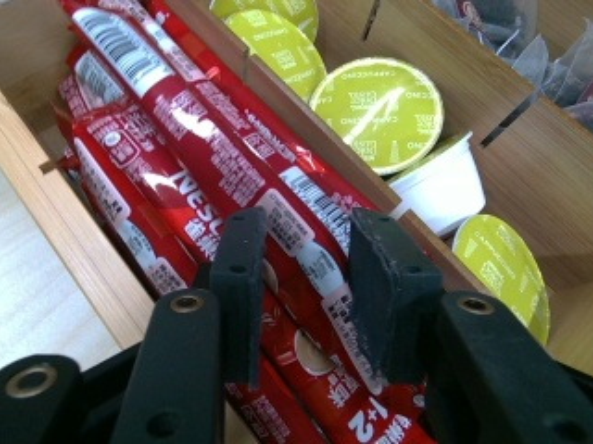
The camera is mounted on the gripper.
Operator: Is point (443, 398) more in the foreground than point (93, 67)? (Y/N)
Robot: Y.
Operator: Give an estimate of the distance between point (93, 67) and point (197, 315). (Unit: centimetres)
Robot: 12.6 centimeters.
Operator: Find the distance between point (197, 315) and the camera. (Unit: centimetres)
Robot: 6.5 centimeters.
Operator: Report the depth value at point (501, 119). (Unit: centimetres)
Robot: 15.6 centimeters.
Operator: What is the true 3D distance from point (501, 119) to point (275, 169)? (Unit: centimetres)
Robot: 9.6 centimeters.
Operator: I'd like to know which is nearer the camera: point (93, 126) or point (26, 82).
Robot: Point (93, 126).
Operator: What's the distance from my viewpoint to point (275, 169)? (Unit: centimetres)
Robot: 11.6 centimeters.
